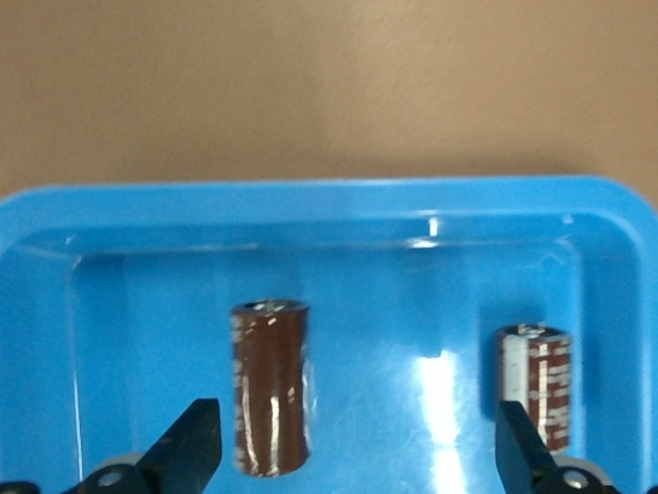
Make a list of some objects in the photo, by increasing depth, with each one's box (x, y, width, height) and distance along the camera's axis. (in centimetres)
- brown cylindrical capacitor: [232, 300, 77, 177]; 16.6 cm
- brown cylindrical capacitor: [497, 324, 74, 129]; 17.6 cm

